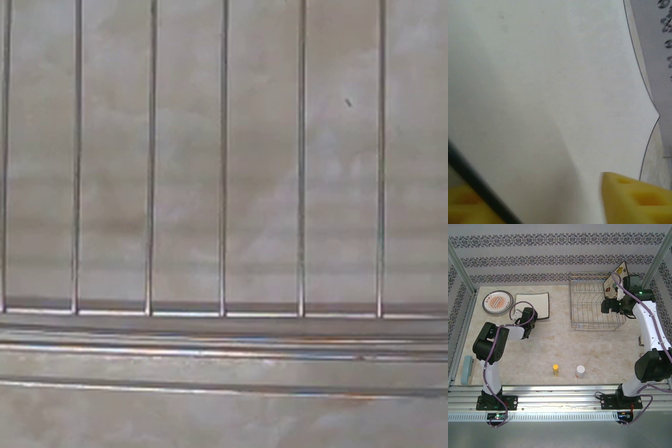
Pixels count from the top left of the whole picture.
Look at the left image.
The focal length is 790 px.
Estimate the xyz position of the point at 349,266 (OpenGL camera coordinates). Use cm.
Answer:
(5.1, -1.7, -31.4)

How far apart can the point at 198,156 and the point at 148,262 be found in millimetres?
49

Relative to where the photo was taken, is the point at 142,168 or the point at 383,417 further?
the point at 142,168

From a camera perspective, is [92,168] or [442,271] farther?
[92,168]

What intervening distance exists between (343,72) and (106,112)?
0.102 metres

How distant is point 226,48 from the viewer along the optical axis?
1.094 ft

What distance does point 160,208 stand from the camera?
335 mm

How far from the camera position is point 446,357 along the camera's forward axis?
261 millimetres

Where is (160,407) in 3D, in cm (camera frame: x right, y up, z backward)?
(-2.6, -7.7, -32.9)

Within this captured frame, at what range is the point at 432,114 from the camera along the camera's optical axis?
12.26 inches

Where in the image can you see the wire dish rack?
[273, 74]

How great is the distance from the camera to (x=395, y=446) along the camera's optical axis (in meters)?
0.304

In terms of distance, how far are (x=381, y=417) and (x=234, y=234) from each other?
0.096 m

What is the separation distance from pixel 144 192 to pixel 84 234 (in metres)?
0.032

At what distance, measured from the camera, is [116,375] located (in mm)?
334

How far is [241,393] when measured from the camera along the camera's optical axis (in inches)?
12.63

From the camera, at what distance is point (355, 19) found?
322 mm
